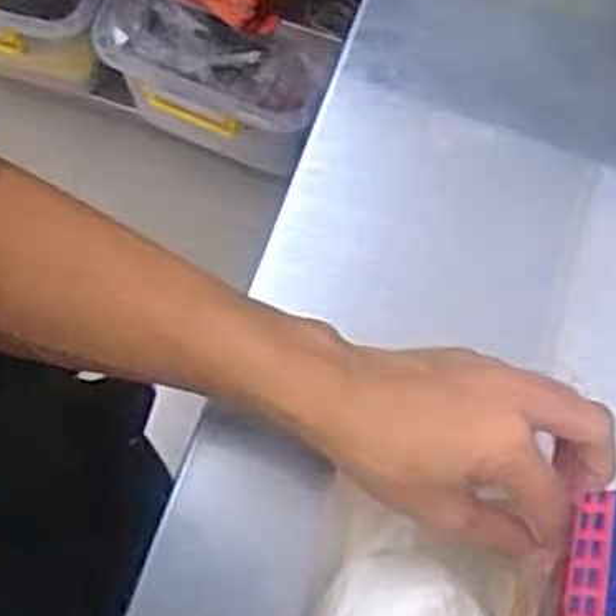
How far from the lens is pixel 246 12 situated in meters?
0.992

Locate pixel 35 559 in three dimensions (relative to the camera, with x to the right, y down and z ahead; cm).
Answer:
(-13.8, 12.6, 54.7)

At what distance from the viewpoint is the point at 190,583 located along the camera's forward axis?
1.129m

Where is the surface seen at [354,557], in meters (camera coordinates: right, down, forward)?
(0.022, 0.121, 0.538)

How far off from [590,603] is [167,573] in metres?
0.764

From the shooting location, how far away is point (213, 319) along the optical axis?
1.530 ft

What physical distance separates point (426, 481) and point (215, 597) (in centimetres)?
68.2

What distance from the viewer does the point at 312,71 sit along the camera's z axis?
113.6 centimetres

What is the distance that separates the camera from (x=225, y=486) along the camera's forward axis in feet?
3.734

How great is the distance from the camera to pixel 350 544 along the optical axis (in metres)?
0.545

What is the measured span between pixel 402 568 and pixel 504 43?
1.047 feet

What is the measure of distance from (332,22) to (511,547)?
25.07 inches

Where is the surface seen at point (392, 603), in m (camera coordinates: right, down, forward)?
(0.038, 0.135, 0.510)

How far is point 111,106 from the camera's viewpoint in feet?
4.395

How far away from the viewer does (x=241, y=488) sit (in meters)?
1.138

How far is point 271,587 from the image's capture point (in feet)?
3.576
